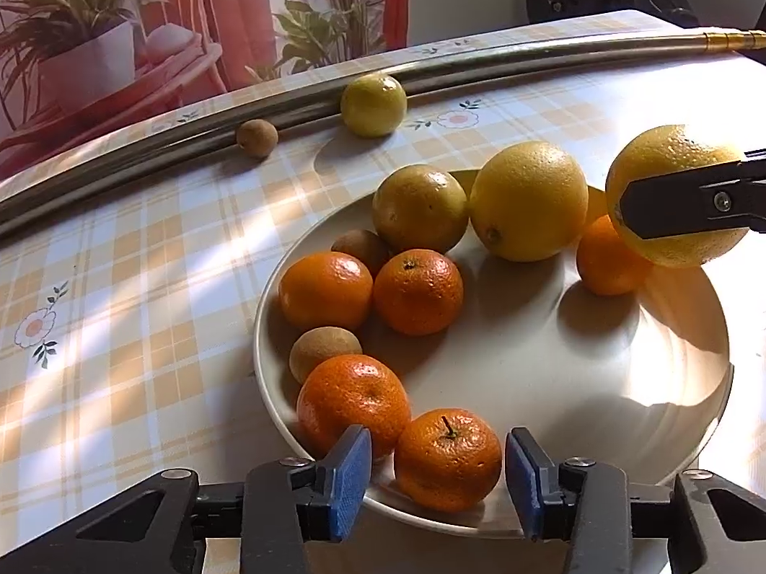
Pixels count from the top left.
Horizontal move in the image needed to bring the lemon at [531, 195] to the mandarin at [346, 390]: left.
The plate at [623, 381] is the target; the vertical direction the lemon needs to travel in the image is down.
In this photo, the way the mandarin must go, left or right, to reach the plate at [623, 381] is right.
Looking at the image, the lemon is positioned relative to the mandarin in this vertical direction: up.
